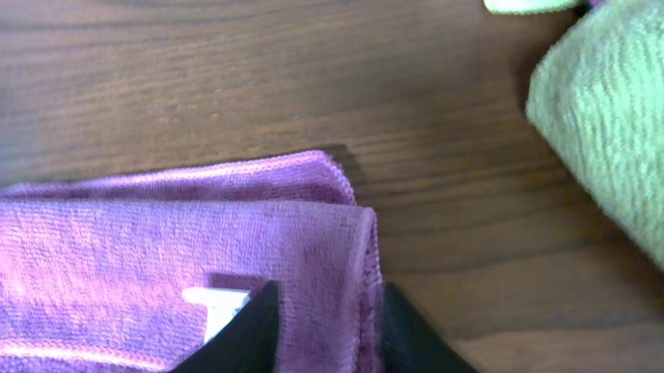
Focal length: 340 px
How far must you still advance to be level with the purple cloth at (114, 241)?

About 33 mm along the axis.

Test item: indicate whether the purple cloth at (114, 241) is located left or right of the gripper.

For the purple cloth at (114, 241), it's left.

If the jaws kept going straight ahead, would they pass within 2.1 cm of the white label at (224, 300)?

nope

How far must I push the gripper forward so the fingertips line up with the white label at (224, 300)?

Looks like 17 mm.

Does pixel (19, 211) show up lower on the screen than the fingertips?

Nope.

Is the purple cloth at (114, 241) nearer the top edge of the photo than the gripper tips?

Yep.

